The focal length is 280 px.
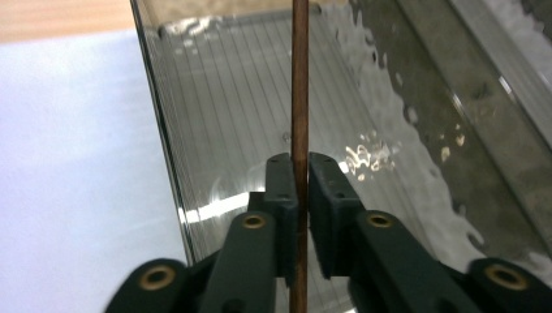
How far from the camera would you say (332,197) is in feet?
0.249

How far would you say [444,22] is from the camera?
185 mm

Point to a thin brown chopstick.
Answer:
(300,84)

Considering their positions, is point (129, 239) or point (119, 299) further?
point (129, 239)

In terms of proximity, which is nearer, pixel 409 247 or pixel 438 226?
pixel 409 247

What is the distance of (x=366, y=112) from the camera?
0.755 ft

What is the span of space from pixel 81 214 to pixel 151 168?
5.1 cm

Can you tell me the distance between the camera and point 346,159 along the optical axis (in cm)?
21.4

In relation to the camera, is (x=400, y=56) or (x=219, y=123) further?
(x=219, y=123)

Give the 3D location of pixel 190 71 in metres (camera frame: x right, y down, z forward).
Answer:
(-0.068, -0.068, 0.224)

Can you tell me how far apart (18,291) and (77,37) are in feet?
0.616

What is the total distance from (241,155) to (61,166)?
121mm

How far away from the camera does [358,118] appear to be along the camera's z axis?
228 mm

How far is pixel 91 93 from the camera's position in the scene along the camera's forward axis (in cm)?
21.1

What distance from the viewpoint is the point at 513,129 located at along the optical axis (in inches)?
6.30

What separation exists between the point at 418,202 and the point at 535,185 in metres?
0.067

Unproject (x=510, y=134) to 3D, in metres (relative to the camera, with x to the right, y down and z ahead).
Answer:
(0.136, -0.013, 0.162)

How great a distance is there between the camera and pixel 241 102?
22.0 centimetres
